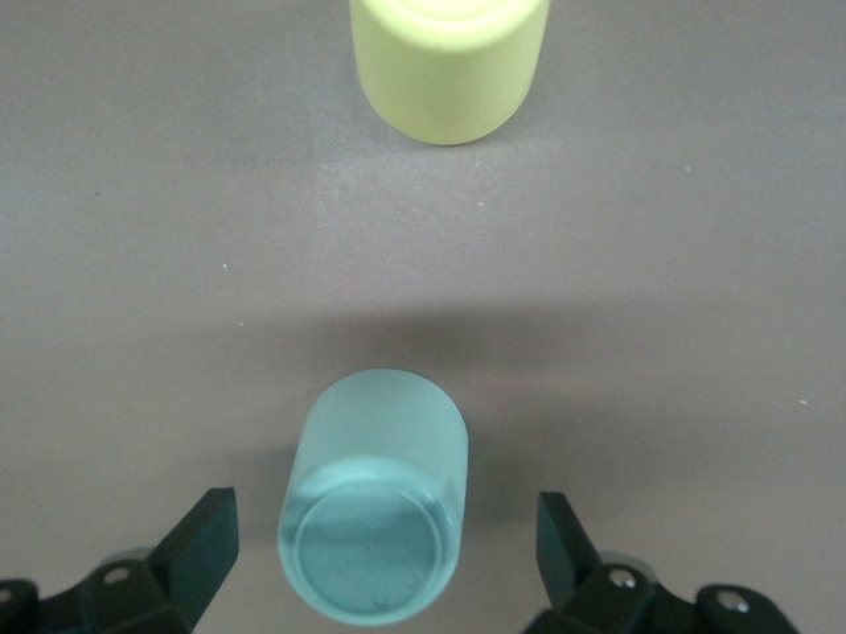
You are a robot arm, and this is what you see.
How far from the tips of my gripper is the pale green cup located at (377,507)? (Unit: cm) 1.5
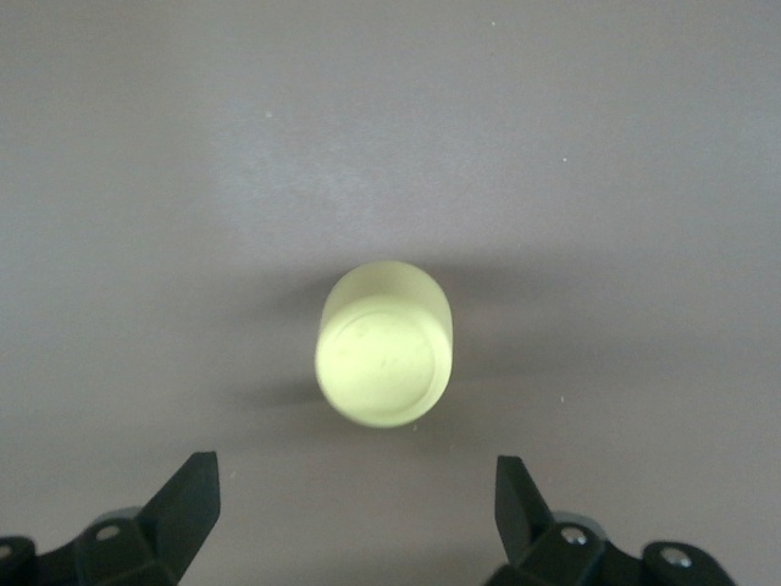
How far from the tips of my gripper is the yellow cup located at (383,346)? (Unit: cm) 4.8
